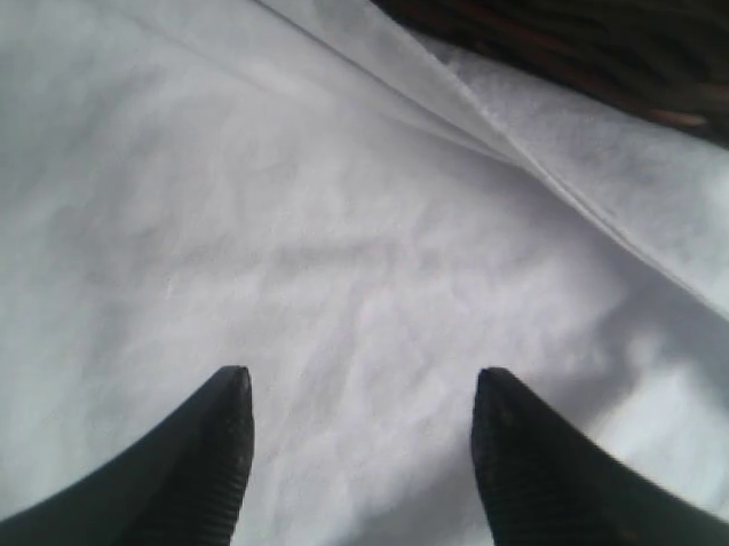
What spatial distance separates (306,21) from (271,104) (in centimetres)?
2.9

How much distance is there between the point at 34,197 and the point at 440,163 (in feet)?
0.425

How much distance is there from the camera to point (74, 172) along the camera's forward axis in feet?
0.584

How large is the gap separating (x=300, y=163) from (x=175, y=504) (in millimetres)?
128

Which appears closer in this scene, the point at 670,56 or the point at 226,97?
the point at 670,56

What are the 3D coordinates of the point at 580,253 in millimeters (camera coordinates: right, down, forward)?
(74, -7, 195)

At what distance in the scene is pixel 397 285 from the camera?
0.624ft

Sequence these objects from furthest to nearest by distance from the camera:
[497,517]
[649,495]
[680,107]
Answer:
[680,107], [497,517], [649,495]

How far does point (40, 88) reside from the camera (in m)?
0.174

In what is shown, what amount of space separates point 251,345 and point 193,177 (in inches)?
2.26

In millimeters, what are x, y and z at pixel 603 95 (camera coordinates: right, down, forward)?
(71, -53, 168)

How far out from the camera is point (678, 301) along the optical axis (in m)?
0.200

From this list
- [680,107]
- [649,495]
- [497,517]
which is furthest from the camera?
[680,107]

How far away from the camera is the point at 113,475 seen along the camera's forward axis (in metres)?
0.077

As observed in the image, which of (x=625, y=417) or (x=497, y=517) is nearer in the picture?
(x=497, y=517)

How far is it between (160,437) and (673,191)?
182 mm

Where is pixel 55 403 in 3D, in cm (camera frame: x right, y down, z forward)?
(-9.9, 4.2, 18.5)

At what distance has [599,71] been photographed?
0.514 feet

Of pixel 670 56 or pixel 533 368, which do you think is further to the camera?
pixel 533 368

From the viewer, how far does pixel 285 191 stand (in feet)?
0.593

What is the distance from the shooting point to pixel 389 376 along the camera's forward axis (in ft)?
0.635

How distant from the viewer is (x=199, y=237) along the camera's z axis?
0.593 feet
